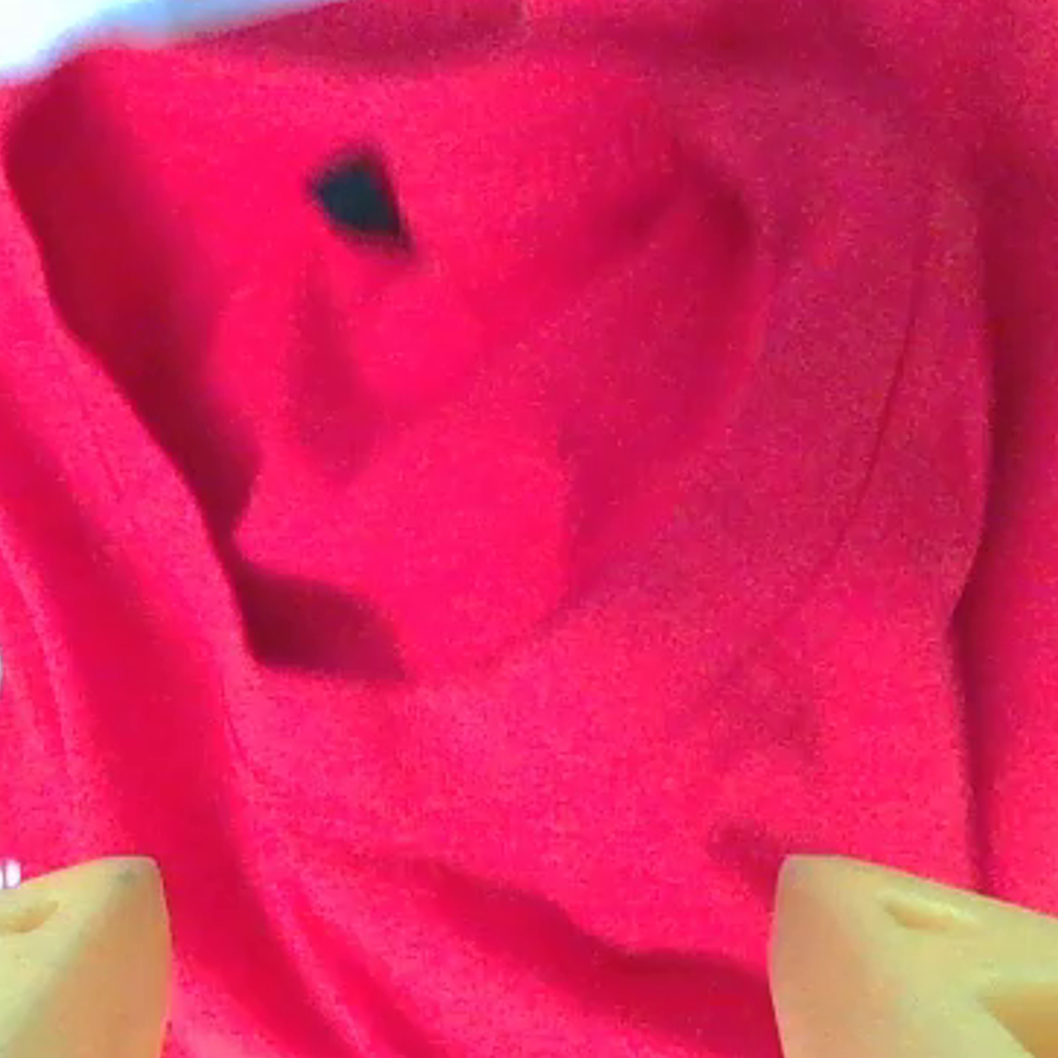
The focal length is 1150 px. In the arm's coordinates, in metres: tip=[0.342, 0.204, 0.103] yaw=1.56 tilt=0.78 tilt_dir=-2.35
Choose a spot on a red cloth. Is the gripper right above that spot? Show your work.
Red cloth: at (733, 520)
Where the gripper would land: (793, 769)
Gap right in the image ≈ -0.005 m
Gap up in the image ≈ 0.034 m
Image right, in the arm's axes = (cos(yaw), sin(yaw)) = (cos(1.56), sin(1.56)) = (0.011, 1.000)
Image up, in the arm's axes = (-sin(yaw), cos(yaw)) = (-1.000, 0.011)
Move = gap right × image right + gap up × image up = -0.005 × (0.011, 1.000) + 0.034 × (-1.000, 0.011) = (-0.034, -0.005) m
Goal = tip + move = (0.342, 0.204) + (-0.034, -0.005) = (0.308, 0.199) m
Distance to move = √((-0.034)² + (-0.005)²) = 0.034 m
Lined up (within 0.02 m)? 0.034 ≥ 0.02, so no
